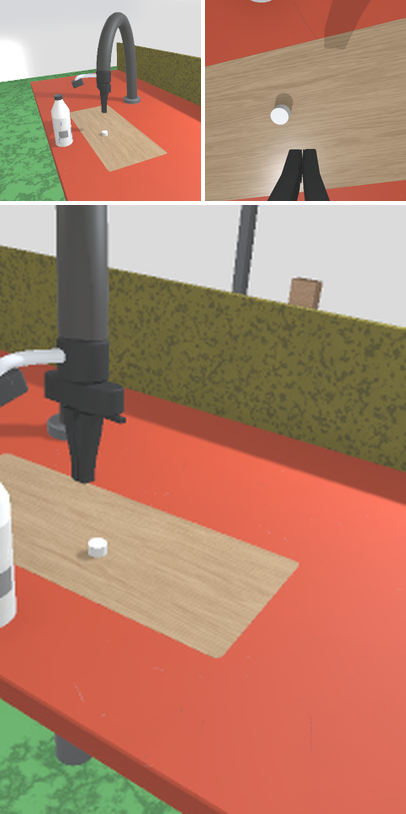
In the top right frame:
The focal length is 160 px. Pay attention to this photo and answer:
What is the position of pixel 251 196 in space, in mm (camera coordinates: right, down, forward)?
(-86, 154, 261)

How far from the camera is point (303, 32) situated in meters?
0.176

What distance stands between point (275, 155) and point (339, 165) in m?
0.093

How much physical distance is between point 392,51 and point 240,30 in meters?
0.171

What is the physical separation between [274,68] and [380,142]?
16.5 centimetres

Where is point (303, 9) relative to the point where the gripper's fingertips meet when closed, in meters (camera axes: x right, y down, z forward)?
(0.000, -0.144, 0.037)

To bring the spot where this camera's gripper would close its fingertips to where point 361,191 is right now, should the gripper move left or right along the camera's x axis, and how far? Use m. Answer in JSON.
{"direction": "right", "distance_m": 0.087}

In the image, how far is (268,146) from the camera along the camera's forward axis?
22.8 centimetres

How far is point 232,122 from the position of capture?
0.222 meters

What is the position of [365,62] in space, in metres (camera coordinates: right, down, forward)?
(0.068, -0.043, 0.178)

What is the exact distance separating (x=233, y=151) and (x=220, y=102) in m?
0.077

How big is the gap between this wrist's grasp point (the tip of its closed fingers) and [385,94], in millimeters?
124

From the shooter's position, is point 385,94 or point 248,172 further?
point 248,172

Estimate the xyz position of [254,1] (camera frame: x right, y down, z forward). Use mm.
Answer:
(-54, -105, 173)

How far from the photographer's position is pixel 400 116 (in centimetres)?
19.3

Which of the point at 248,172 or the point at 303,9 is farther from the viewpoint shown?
the point at 248,172

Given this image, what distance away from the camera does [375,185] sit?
22.9 cm

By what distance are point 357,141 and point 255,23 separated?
19.0 centimetres

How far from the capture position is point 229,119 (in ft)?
0.726

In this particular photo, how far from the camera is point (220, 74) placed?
202mm

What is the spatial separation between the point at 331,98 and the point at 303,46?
0.227 ft

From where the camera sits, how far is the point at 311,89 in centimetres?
19.5

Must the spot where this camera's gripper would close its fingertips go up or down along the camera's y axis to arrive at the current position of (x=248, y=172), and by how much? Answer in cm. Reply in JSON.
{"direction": "down", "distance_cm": 6.2}

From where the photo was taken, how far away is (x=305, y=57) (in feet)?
0.604
